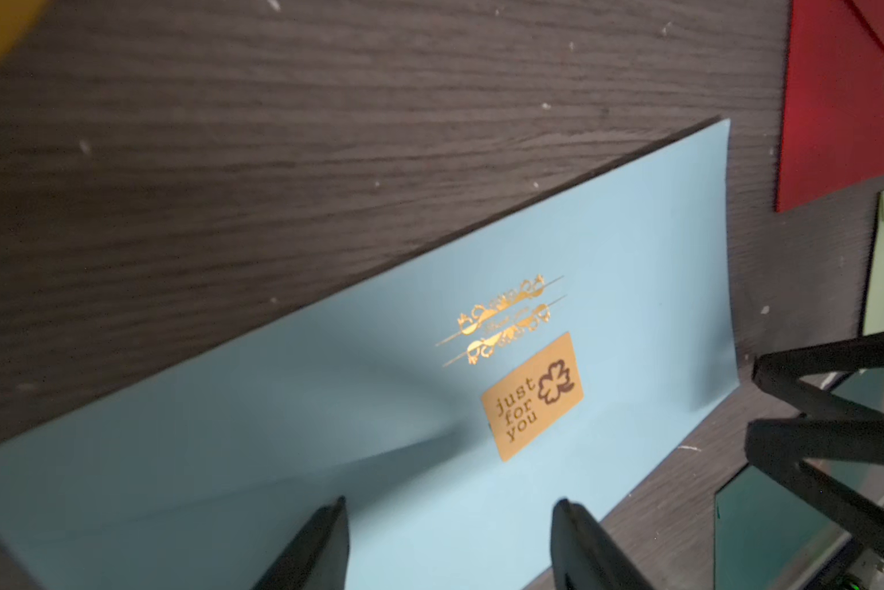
**Tell me how far the end effector's fingertips are from the light blue envelope @ x=143, y=501. (Unit: centimeters)**
6.3 centimetres

